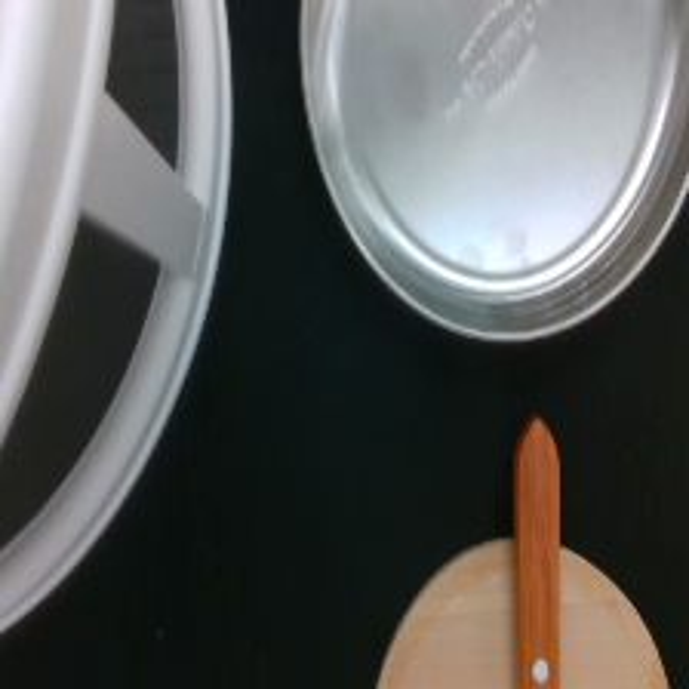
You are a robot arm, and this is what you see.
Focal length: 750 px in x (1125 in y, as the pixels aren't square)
<question>Measure how far the spot at 235,610 and the disc at pixel 444,632 are from each other. Tell me briefly.</question>
<answer>Around 8.7 centimeters, point to point.</answer>
<question>i need the depth for the disc at pixel 444,632
Tell me briefly.</question>
<answer>Looks like 31.2 centimeters.</answer>
<question>Quick one: depth of the spot at 462,336? Tell me briefly.</question>
<answer>About 31.7 centimeters.</answer>
<question>What's the spatial distance between the spot at 462,336 and the spot at 99,392? Tell me briefly.</question>
<answer>Around 14.9 centimeters.</answer>
<question>Is the spot at 570,515 less than 70 centimeters out from the lens? Answer yes or no.</question>
<answer>yes</answer>
<question>What's the 3D distance the spot at 502,459 to the spot at 570,515? Tell me briefly.</question>
<answer>It comes to 3.2 centimeters.</answer>
